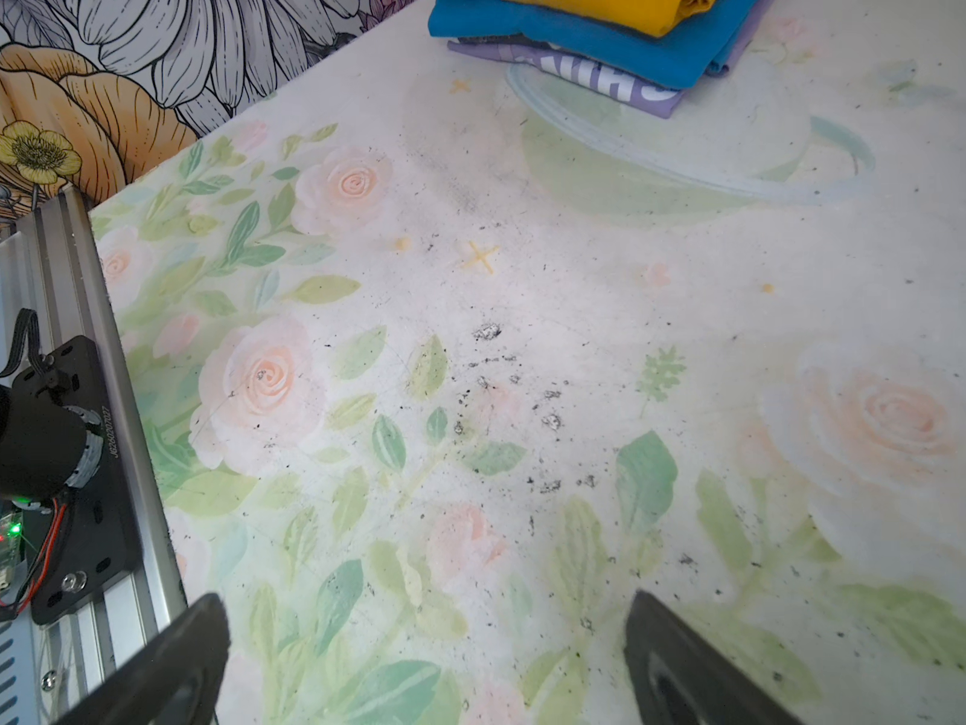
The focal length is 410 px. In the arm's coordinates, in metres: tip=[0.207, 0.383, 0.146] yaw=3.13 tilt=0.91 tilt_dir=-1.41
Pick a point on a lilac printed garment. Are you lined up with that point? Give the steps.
Lilac printed garment: at (615, 84)
Where the gripper would land, going straight down: (478, 592)
Error right in the picture ≈ 0.128 m
Error up in the picture ≈ 0.338 m
Picture right, in the arm's axes = (cos(yaw), sin(yaw)) = (cos(3.13), sin(3.13)) = (-1.000, 0.012)
Picture up, in the arm's axes = (-sin(yaw), cos(yaw)) = (-0.012, -1.000)
Move = error right × picture right + error up × picture up = 0.128 × (-1.000, 0.012) + 0.338 × (-0.012, -1.000) = (-0.132, -0.336) m
New position = tip + move = (0.207, 0.383) + (-0.132, -0.336) = (0.075, 0.047) m
Length of the move = √((-0.132)² + (-0.336)²) = 0.361 m
Lined up (within 0.02 m)? 0.361 ≥ 0.02, so no
